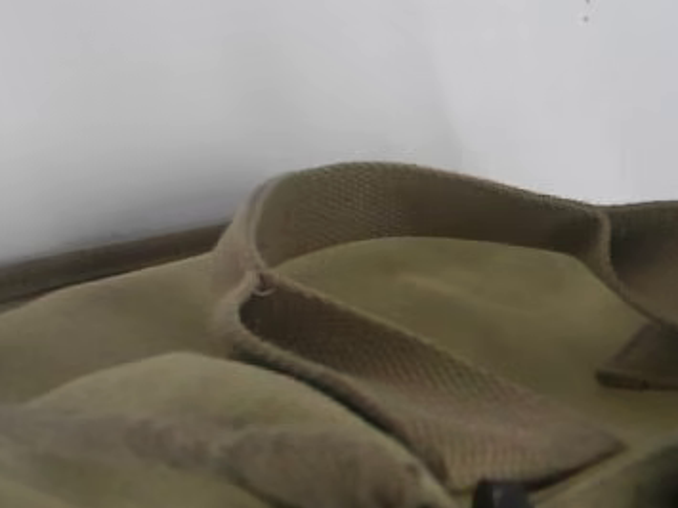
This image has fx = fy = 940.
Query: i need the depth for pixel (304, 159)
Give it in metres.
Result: 0.357 m.
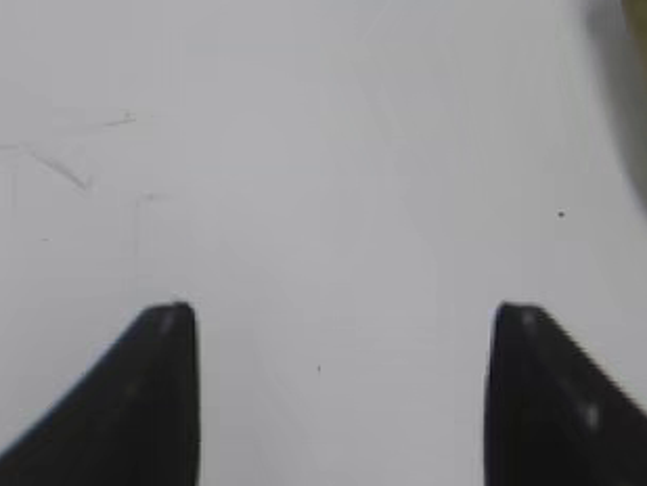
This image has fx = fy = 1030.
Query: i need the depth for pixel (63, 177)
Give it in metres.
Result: 0.436 m.
